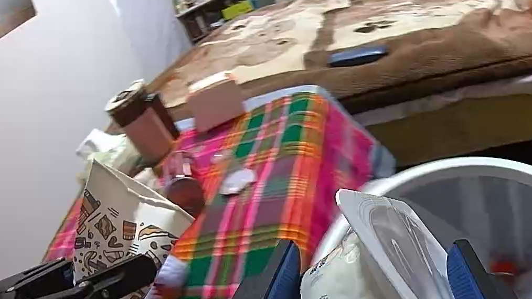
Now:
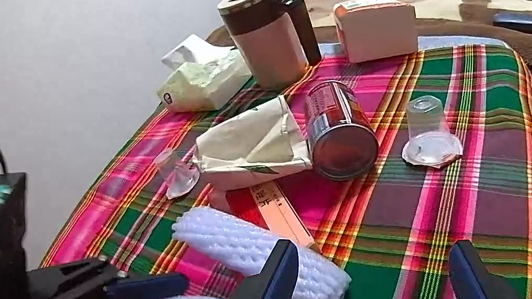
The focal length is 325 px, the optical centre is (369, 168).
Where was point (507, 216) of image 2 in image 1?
[272, 213]
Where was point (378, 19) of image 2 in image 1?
[212, 96]
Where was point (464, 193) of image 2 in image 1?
[250, 205]
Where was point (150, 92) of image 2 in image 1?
[72, 179]
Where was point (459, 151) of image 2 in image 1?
[253, 179]
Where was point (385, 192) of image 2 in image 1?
[209, 215]
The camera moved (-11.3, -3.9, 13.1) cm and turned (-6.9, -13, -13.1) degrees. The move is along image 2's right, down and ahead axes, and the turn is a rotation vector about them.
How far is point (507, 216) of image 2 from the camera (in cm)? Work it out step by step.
Same point in image 1: (272, 213)
Lens distortion: too large to triangulate
Depth by eye: about 19.0 cm
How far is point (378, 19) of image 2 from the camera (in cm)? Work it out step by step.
Same point in image 1: (212, 96)
Lens distortion: too large to triangulate
Depth by eye: about 35.1 cm
